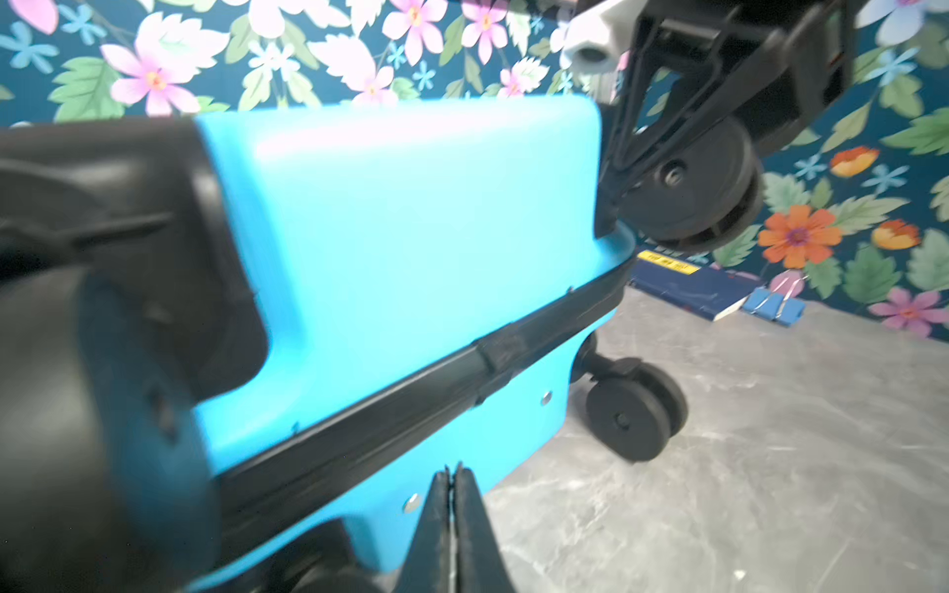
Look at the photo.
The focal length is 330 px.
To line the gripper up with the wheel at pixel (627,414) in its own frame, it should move 12.3 centimeters to the right and 8.7 centimeters down.
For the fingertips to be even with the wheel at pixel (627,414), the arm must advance 11.3 centimeters.
